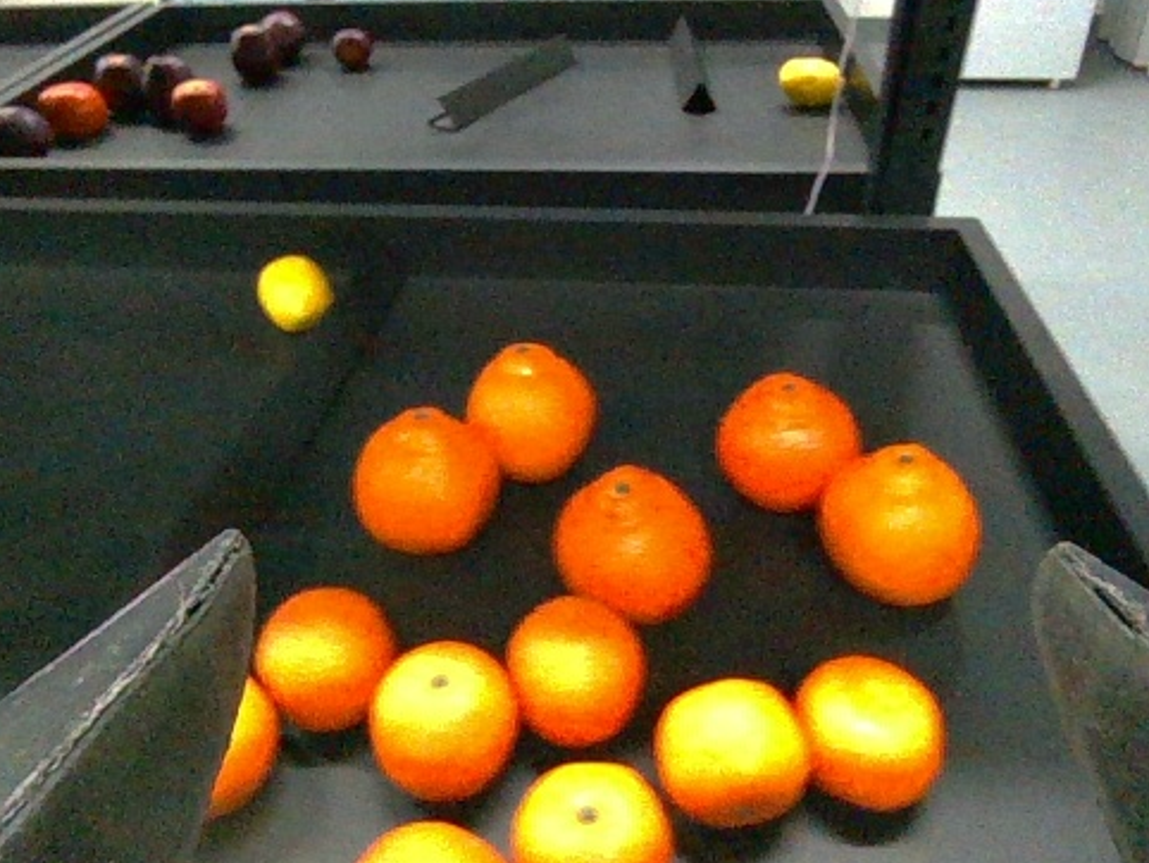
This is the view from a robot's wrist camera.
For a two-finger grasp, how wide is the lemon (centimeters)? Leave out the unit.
7.6

